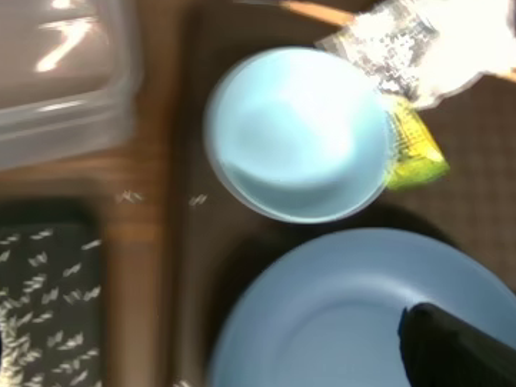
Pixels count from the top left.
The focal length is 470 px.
- Quick one: lateral offset from the jaws to the light-blue cup located at (x=299, y=127)? Give it in cm.
- right 7.2 cm
- what's the forward distance to the light-blue cup located at (x=299, y=127) from the fingertips along the gripper's axis
Give it in cm.
- 25.3 cm
